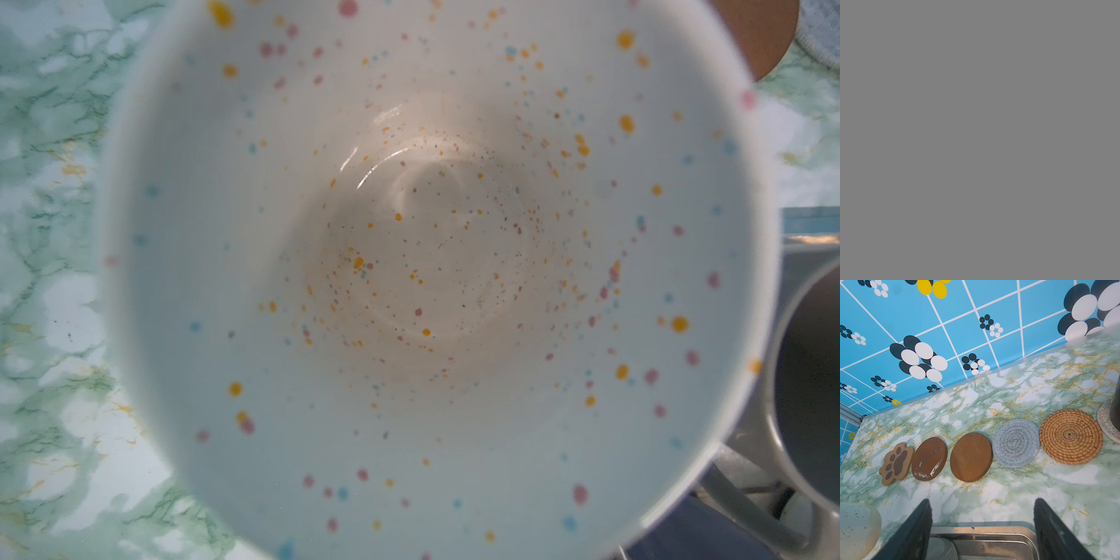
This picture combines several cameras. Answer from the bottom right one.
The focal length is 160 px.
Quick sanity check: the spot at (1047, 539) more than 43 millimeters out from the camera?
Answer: Yes
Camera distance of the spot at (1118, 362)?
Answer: Roughly 34.2 centimeters
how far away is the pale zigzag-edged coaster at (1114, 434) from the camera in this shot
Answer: Roughly 27.9 centimeters
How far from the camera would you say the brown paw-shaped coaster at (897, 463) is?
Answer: Roughly 48.7 centimeters
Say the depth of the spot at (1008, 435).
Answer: Roughly 36.8 centimeters
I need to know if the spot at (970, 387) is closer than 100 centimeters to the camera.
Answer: Yes
